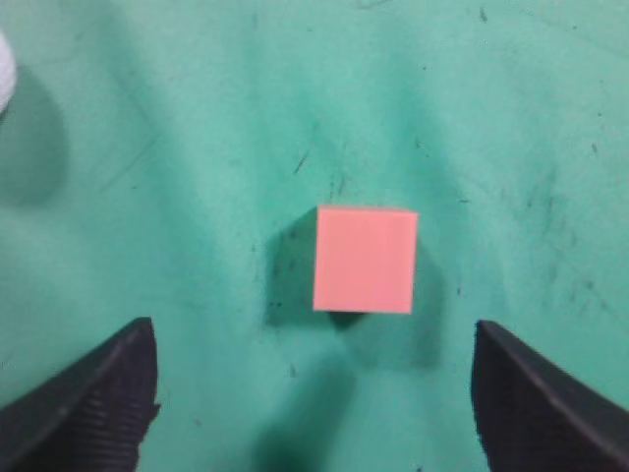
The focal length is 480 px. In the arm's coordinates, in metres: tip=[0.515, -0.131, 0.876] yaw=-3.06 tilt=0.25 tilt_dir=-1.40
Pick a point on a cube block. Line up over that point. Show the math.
Cube block: at (365, 260)
Going straight down, the gripper lands at: (312, 283)
Error right in the picture ≈ 0.017 m
Error up in the picture ≈ 0.008 m
Picture right, in the arm's axes = (cos(yaw), sin(yaw)) = (cos(-3.06), sin(-3.06)) = (-0.997, -0.082)
Picture up, in the arm's axes = (-sin(yaw), cos(yaw)) = (0.082, -0.997)
Move = error right × picture right + error up × picture up = 0.017 × (-0.997, -0.082) + 0.008 × (0.082, -0.997) = (-0.016, -0.009) m
Target = tip + move = (0.515, -0.131) + (-0.016, -0.009) = (0.499, -0.140) m
Distance to move = √((-0.016)² + (-0.009)²) = 0.018 m
Lined up before the move (within 0.02 m)? 0.018 < 0.02, so yes
